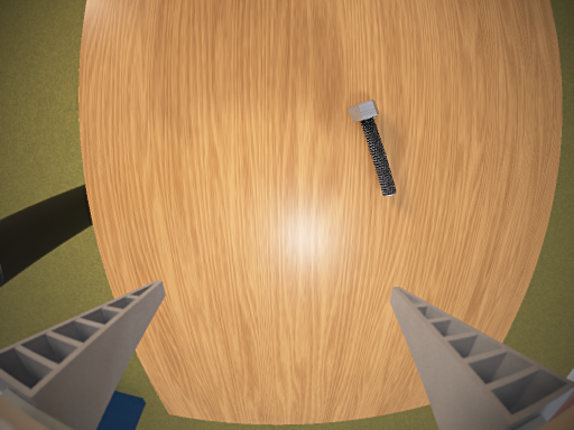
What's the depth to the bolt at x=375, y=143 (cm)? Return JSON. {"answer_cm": 18.1}
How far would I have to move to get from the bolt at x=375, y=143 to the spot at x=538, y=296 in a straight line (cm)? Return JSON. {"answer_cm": 222.9}
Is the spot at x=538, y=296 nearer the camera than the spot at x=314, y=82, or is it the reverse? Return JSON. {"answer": "spot at x=314, y=82"}
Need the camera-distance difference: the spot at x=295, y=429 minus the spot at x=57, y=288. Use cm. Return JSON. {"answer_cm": 42.1}
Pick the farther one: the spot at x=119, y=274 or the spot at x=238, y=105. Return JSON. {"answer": "spot at x=119, y=274"}
